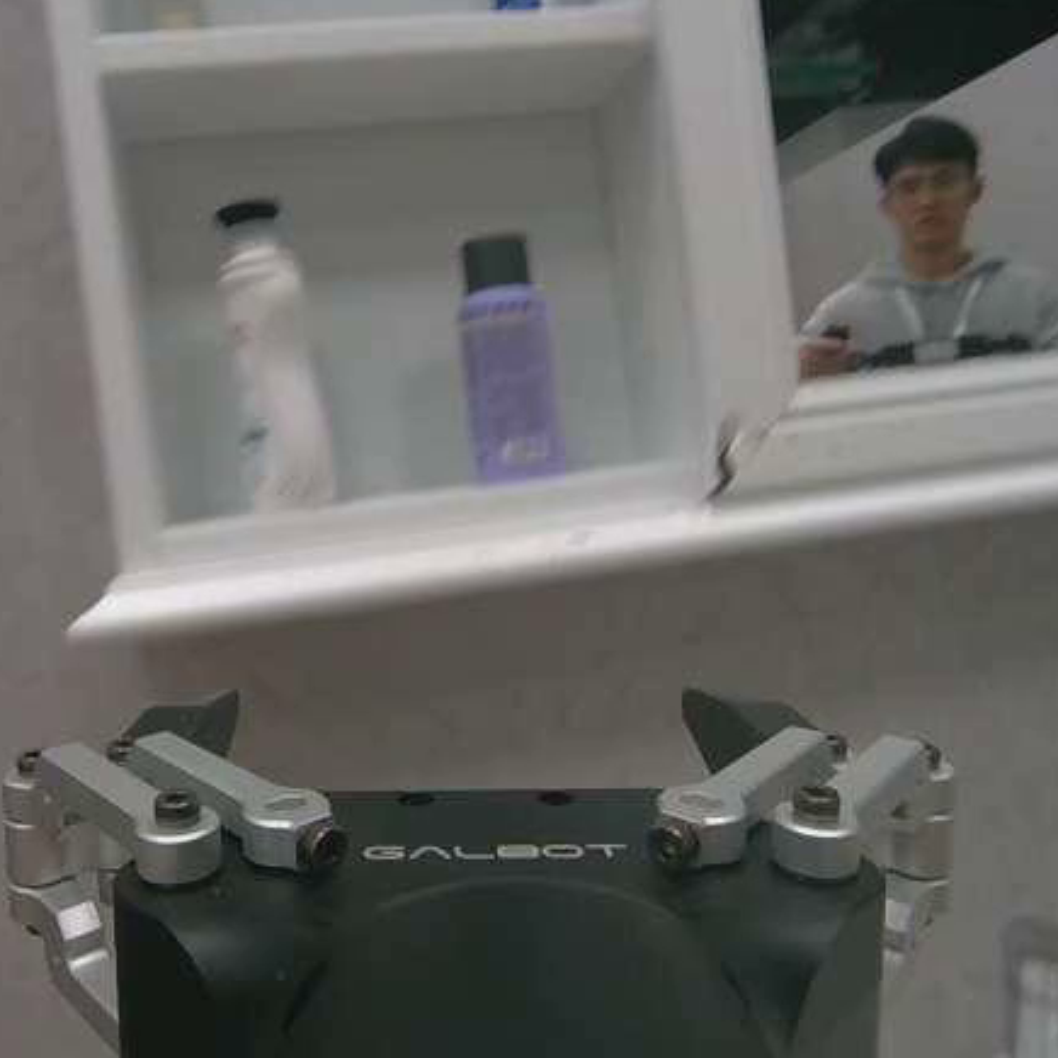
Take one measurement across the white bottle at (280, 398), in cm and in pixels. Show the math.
Actual size ≈ 14.6 cm
Edges: (252, 201), (296, 508)
Size in pixels = √((296 - 252)² + (508 - 201)²) = 310 px
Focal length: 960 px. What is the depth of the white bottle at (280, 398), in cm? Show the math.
Distance = focal length × actual size / size in pixels = 960 × 14.6 / 310 = 45.2 cm
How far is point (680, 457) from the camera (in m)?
0.489
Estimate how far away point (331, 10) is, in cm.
53.5
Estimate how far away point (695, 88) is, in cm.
44.6
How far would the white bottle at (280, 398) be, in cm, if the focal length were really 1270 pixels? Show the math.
Distance = focal length × actual size / size in pixels = 1270 × 14.6 / 310 = 59.8 cm
